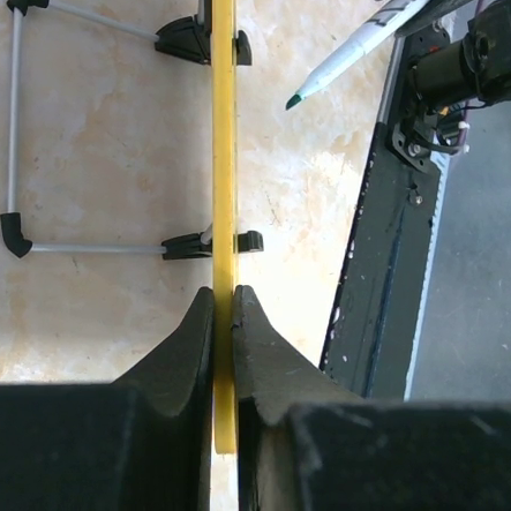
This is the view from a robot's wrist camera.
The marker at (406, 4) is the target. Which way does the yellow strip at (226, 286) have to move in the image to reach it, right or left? right
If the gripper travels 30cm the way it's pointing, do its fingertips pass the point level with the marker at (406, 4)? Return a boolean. true
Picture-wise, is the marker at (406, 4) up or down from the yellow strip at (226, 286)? up
